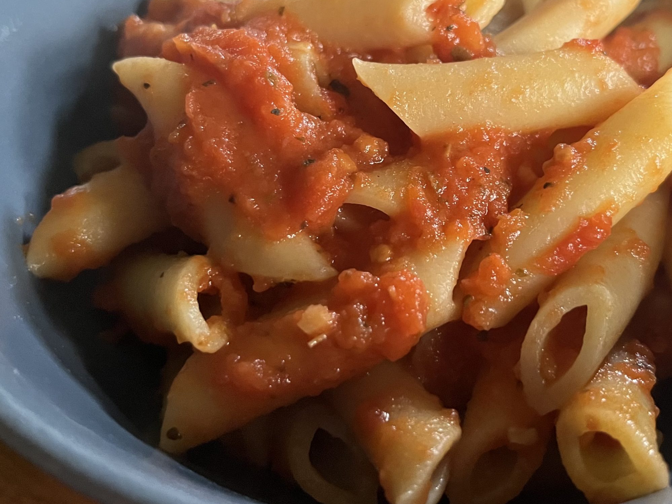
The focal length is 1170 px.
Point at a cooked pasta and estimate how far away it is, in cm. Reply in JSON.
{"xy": [585, 195], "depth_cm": 18.6}
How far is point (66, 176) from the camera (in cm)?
21.1
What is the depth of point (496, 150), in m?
0.192
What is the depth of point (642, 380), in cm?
18.6
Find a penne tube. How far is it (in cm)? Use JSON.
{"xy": [503, 91], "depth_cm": 19.3}
